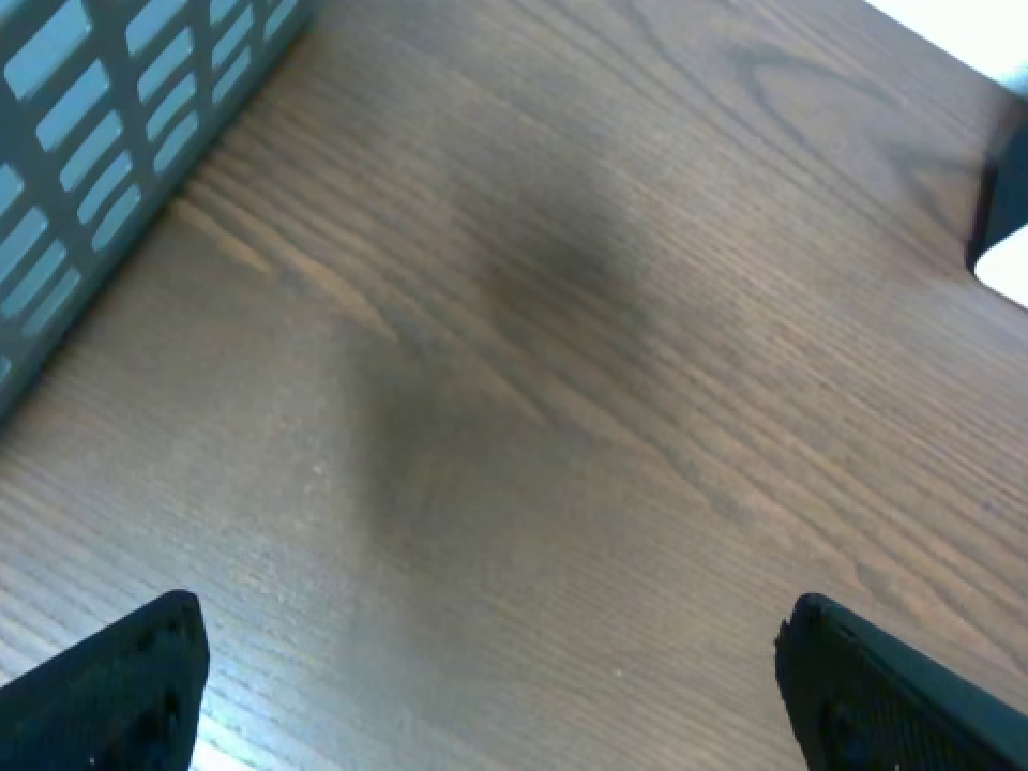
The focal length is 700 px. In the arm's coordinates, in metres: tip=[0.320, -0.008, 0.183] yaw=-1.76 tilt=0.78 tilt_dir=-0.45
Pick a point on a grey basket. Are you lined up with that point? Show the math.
Grey basket: pixel (9, 118)
Going straight down, the gripper lands at: (361, 608)
Error right in the image ~ -0.098 m
Error up in the image ~ 0.107 m
Image right, in the arm's axes = (cos(yaw), sin(yaw)) = (cos(-1.76), sin(-1.76)) = (-0.188, -0.982)
Image up, in the arm's axes = (-sin(yaw), cos(yaw)) = (0.982, -0.188)
Move = error right * image right + error up * image up = -0.098 * (-0.188, -0.982) + 0.107 * (0.982, -0.188) = (0.123, 0.076) m
Target = tip + move = (0.320, -0.008) + (0.123, 0.076) = (0.443, 0.068) m
Distance to move = sqrt(0.123**2 + 0.076**2) = 0.145 m
Lined up (within 0.02 m)? 0.145 >= 0.02, so no
